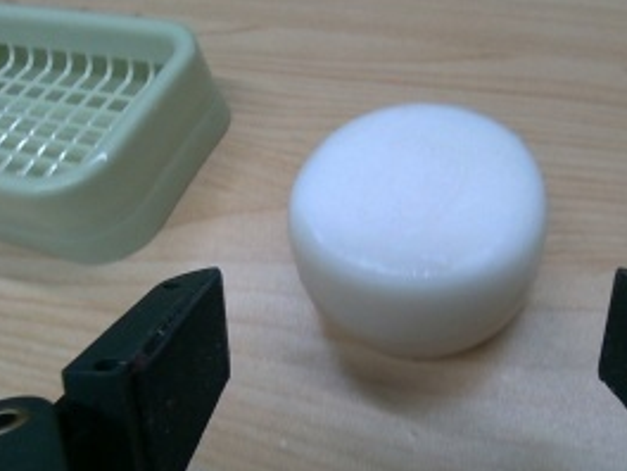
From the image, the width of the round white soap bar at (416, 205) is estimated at 2.3 inches.
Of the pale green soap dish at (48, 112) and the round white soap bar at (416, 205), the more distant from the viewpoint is the pale green soap dish.
